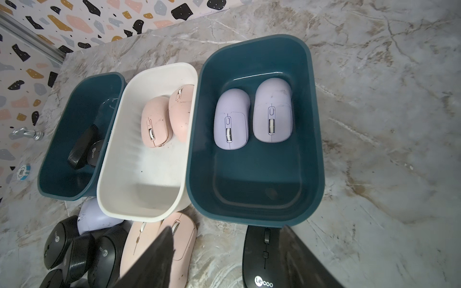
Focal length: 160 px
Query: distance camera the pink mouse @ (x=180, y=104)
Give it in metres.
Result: From where the picture was taken, the pink mouse @ (x=180, y=104) is about 0.290 m away.
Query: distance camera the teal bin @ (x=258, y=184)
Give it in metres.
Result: From where the picture was taken, the teal bin @ (x=258, y=184) is about 0.243 m away.
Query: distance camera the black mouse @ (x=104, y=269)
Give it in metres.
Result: From where the picture was taken, the black mouse @ (x=104, y=269) is about 0.256 m away.
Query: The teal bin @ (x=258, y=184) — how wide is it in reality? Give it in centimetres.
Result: In reality, the teal bin @ (x=258, y=184) is 16.2 cm wide.
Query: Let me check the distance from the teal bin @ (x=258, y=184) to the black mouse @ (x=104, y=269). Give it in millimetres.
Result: The teal bin @ (x=258, y=184) and the black mouse @ (x=104, y=269) sit about 275 mm from each other.
